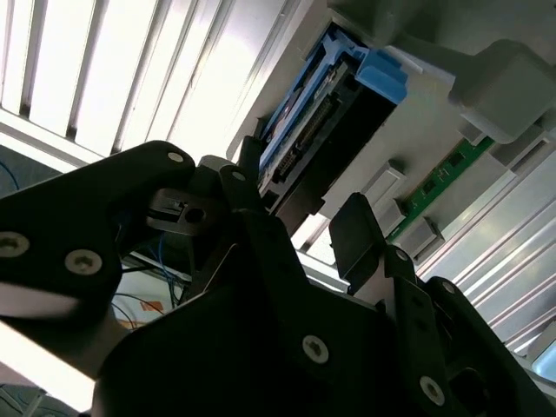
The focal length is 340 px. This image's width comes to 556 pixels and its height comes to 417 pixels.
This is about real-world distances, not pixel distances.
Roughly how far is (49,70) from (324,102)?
0.842ft

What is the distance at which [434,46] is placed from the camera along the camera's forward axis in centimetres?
17.3

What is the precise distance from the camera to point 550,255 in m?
0.333

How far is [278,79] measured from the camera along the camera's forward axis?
0.848 ft

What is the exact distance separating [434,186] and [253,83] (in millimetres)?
166

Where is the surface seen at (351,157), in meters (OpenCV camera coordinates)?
(0.028, -0.018, 0.128)

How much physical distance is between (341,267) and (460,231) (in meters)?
0.237

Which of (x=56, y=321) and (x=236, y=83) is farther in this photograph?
(x=236, y=83)

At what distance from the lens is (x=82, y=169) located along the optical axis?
0.084 meters

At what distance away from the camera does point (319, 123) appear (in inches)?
4.86

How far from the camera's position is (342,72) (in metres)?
0.117

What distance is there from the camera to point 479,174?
28.6 cm

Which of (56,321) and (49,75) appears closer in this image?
(56,321)

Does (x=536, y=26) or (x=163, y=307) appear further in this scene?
(x=163, y=307)

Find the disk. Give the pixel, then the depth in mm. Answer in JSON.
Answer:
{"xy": [326, 122], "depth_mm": 123}

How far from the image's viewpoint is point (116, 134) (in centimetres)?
29.7

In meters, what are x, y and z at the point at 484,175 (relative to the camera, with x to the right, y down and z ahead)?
(0.174, -0.027, 0.287)

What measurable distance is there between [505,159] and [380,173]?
9.3cm
